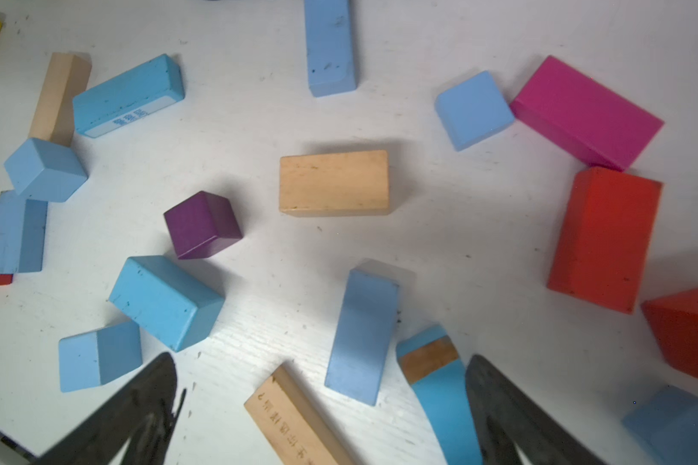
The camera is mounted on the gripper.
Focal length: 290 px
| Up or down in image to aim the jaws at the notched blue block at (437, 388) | down |
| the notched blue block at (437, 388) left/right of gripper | right |
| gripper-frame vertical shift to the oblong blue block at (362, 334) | down: 3.9 centimetres |
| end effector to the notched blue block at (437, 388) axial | 2.8 centimetres |
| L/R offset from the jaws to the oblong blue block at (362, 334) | right: 2.1 centimetres |
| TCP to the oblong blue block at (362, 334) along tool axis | 4.9 centimetres |
